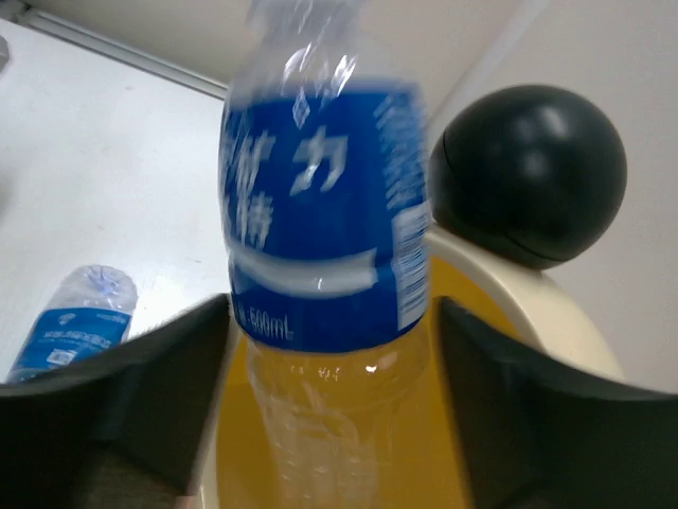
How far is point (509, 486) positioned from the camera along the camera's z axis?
0.088 m

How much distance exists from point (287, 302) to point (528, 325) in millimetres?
84

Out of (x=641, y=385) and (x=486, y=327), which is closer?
(x=486, y=327)

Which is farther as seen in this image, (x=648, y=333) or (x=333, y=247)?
(x=648, y=333)

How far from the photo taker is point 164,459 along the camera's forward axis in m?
0.102

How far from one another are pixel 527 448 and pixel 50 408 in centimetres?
8.3

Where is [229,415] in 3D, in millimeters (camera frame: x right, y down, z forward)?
(-48, 66, 167)

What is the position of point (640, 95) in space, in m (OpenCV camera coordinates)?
(0.310, -0.165, 0.436)

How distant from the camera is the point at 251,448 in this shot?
16.9cm

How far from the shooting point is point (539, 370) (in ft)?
0.267

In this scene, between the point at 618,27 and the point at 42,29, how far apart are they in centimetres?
76.7

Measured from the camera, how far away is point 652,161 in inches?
15.91

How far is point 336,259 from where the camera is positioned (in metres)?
0.105

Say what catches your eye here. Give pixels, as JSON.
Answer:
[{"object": "blue-label bottle", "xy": [323, 212]}]

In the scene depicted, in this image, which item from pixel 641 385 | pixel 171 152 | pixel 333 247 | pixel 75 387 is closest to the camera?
pixel 75 387

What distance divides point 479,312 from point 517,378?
7.4 cm

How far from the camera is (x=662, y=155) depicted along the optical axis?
398 mm

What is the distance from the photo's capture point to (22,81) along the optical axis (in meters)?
0.503
